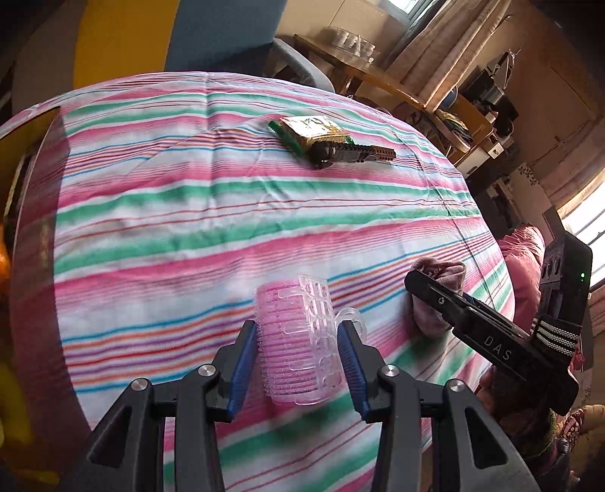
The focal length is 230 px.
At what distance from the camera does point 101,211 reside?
0.120m

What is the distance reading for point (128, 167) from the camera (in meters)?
0.143

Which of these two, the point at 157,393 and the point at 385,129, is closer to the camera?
the point at 157,393

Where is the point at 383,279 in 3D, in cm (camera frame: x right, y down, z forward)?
(7.3, 1.3, 18.7)

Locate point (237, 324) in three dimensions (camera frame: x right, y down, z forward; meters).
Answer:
(-0.035, 0.034, 0.127)

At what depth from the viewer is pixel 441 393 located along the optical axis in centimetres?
6.6

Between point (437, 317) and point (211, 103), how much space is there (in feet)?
1.062

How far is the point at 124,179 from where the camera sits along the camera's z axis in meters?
0.137

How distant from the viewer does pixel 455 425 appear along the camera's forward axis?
0.152ft

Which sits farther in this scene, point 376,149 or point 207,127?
point 376,149

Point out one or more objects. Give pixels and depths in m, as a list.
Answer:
- striped cloth (226, 211): 0.161 m

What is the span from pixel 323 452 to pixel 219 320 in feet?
0.337

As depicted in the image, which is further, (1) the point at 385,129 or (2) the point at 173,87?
(1) the point at 385,129

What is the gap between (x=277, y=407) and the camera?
11.2 centimetres

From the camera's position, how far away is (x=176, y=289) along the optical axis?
123mm

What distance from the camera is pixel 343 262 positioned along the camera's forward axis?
0.585 feet

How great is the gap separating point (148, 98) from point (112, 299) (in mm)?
248

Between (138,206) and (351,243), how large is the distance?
0.171 metres
